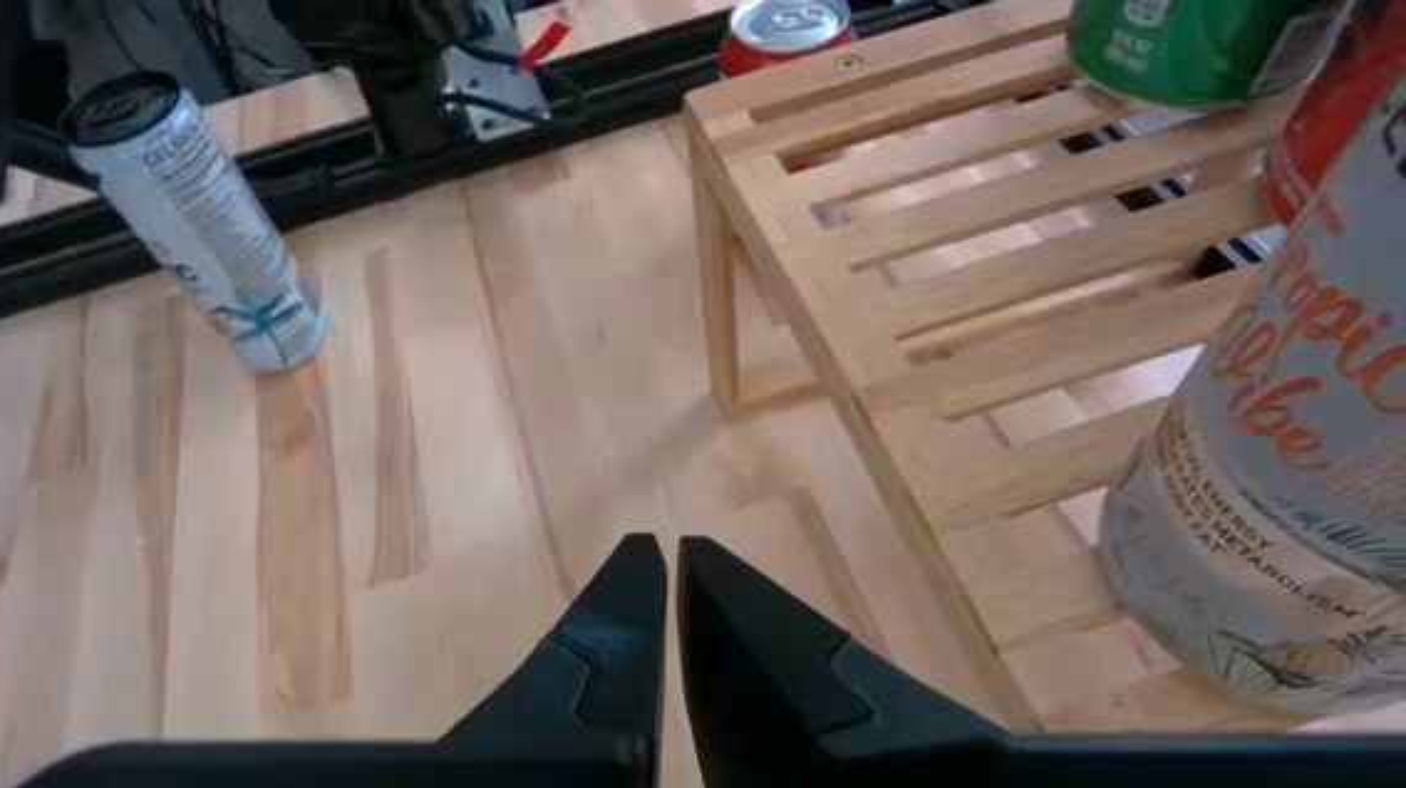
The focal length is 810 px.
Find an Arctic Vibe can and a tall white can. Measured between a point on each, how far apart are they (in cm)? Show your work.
Arctic Vibe can: pixel (147, 147), depth ≈ 34.0 cm
Tall white can: pixel (1253, 511), depth ≈ 11.5 cm
Difference across the image ≈ 31.8 cm
Depth difference = 34.0 − 11.5 = 22.5 cm
Straight-line distance = √(difference across the image² + depth difference²) = √(31.8² + 22.5²) = 39.0 cm
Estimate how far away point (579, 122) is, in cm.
53.0
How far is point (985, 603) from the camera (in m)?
0.162
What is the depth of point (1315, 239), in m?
0.098
